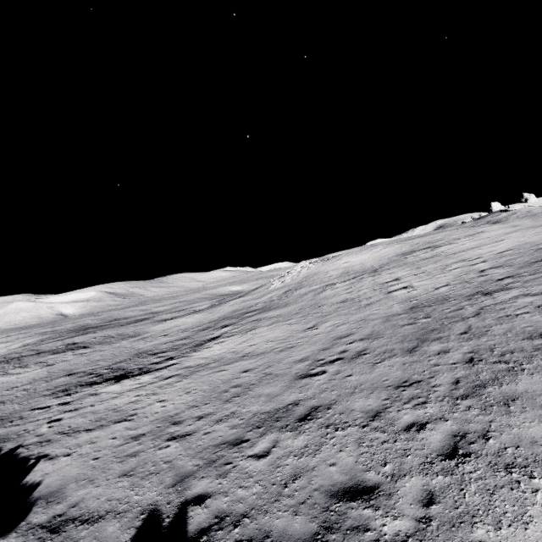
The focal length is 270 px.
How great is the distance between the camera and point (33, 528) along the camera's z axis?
7172 mm

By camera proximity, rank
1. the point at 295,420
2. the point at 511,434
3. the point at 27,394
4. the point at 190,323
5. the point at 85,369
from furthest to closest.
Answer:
the point at 190,323, the point at 85,369, the point at 27,394, the point at 295,420, the point at 511,434

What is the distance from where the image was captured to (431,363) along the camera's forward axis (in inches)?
379

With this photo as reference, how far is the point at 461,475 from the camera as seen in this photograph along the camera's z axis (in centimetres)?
548

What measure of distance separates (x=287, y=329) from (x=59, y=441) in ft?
43.1

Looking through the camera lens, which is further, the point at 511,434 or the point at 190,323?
the point at 190,323

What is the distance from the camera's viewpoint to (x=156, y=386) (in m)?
15.6

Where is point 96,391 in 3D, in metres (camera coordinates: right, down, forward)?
(-11.27, 7.78, 17.47)

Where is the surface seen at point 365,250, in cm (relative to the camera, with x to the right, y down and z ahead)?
(1404, -308, 4028)

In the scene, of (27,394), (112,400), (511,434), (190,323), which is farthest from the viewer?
(190,323)

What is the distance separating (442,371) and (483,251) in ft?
59.8

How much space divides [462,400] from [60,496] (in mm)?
12098

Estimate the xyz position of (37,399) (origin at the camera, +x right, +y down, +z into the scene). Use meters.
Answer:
(-15.78, 8.68, 18.33)

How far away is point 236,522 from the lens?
5.89m

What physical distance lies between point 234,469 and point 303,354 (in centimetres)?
724

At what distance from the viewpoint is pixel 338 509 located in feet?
18.3

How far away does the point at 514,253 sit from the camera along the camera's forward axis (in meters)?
18.8

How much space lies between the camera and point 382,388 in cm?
909

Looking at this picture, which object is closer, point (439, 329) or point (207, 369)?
point (439, 329)

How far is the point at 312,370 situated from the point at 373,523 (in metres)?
6.94

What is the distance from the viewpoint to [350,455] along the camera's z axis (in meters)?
6.82

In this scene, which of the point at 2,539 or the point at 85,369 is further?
the point at 85,369

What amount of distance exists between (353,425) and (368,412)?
0.67 meters
